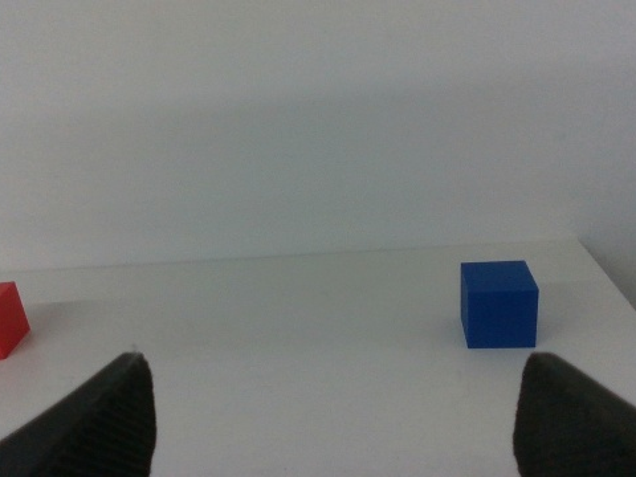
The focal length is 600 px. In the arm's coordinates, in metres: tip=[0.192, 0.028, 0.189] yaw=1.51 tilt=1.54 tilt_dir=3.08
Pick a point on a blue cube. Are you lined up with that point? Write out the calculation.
Blue cube: at (498, 304)
Where the gripper would land if it went straight down: below the picture
Gap right in the picture ≈ 0.127 m
Gap up in the picture ≈ 0.297 m
Picture right, in the arm's axes = (cos(yaw), sin(yaw)) = (cos(1.51), sin(1.51)) = (0.061, 0.998)
Picture up, in the arm's axes = (-sin(yaw), cos(yaw)) = (-0.998, 0.061)
Move = gap right * picture right + gap up * picture up = 0.127 * (0.061, 0.998) + 0.297 * (-0.998, 0.061) = (-0.289, 0.145) m
Target = tip + move = (0.192, 0.028) + (-0.289, 0.145) = (-0.097, 0.173) m
Length of the move = sqrt((-0.289)^2 + 0.145^2) = 0.323 m
Lined up (within 0.02 m)? 0.323 >= 0.02, so no
